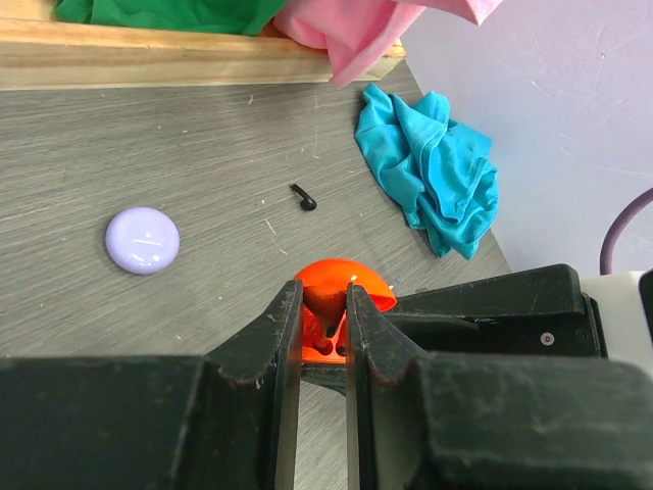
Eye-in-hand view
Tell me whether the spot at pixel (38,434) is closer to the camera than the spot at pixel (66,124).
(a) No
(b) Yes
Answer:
b
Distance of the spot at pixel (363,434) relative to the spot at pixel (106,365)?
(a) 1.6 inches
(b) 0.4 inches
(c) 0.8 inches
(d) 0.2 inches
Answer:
a
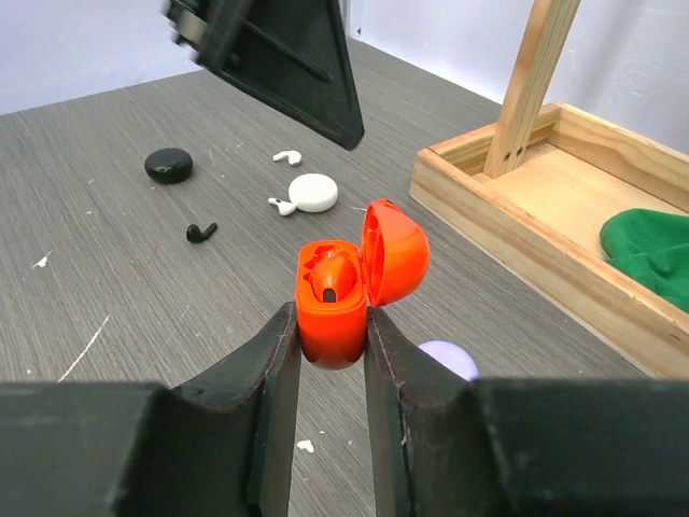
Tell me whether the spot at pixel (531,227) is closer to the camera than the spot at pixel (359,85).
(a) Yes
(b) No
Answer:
a
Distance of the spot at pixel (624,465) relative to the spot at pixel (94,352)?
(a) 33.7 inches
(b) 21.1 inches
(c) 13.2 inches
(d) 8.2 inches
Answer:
c
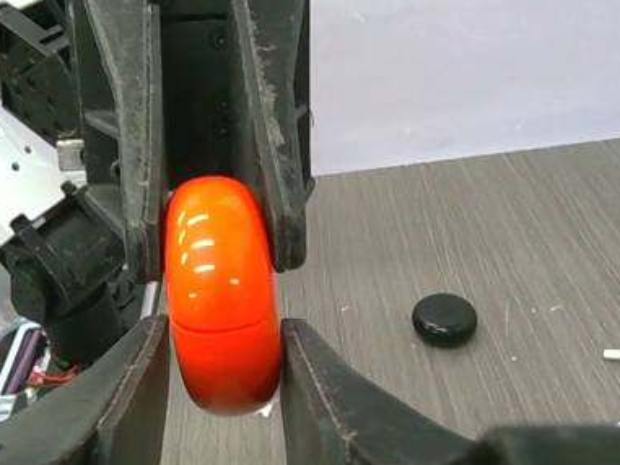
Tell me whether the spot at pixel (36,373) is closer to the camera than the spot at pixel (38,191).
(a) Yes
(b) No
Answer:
b
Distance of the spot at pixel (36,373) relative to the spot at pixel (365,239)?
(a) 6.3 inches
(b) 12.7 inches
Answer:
b
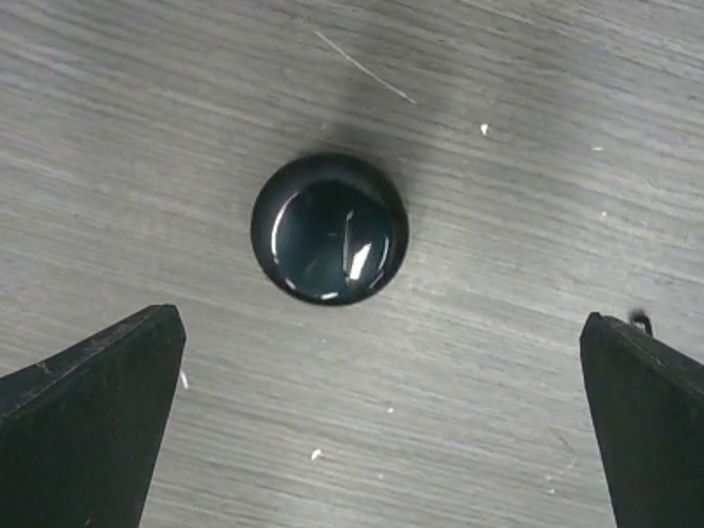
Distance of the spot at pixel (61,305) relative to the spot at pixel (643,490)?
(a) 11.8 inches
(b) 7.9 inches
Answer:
b
